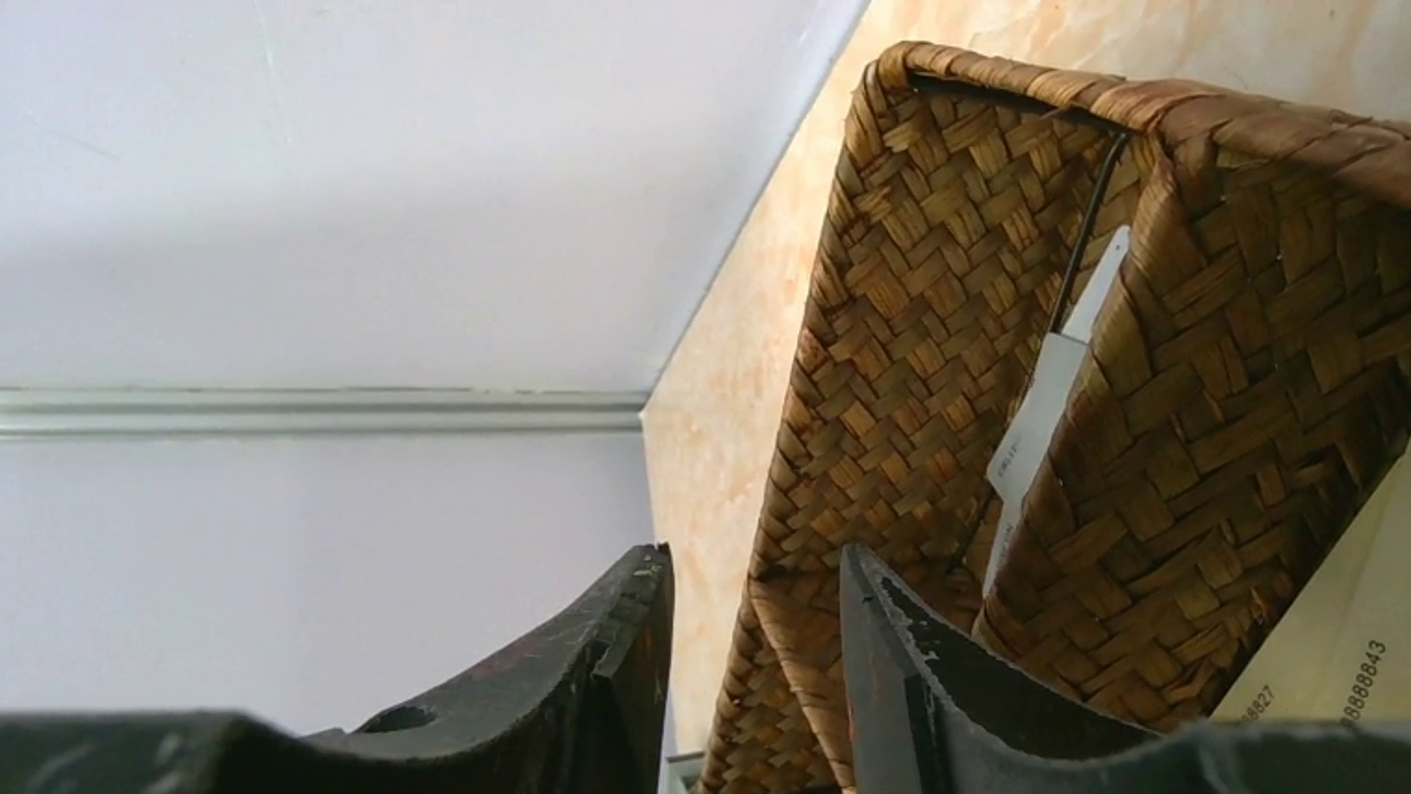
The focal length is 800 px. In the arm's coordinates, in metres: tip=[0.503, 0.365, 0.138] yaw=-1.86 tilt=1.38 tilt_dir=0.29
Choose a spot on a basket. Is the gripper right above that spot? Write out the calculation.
Basket: at (1343, 232)
Where the gripper would land: (1172, 556)
Error right in the picture ≈ 0.067 m
Error up in the picture ≈ 0.049 m
Picture right, in the arm's axes = (cos(yaw), sin(yaw)) = (cos(-1.86), sin(-1.86)) = (-0.285, -0.958)
Picture up, in the arm's axes = (-sin(yaw), cos(yaw)) = (0.958, -0.285)
Move = error right * picture right + error up * picture up = 0.067 * (-0.285, -0.958) + 0.049 * (0.958, -0.285) = (0.028, -0.078) m
Goal = tip + move = (0.503, 0.365) + (0.028, -0.078) = (0.531, 0.287) m
Distance to move = sqrt(0.028^2 + (-0.078)^2) = 0.083 m
Lined up (within 0.02 m)? 0.083 >= 0.02, so no
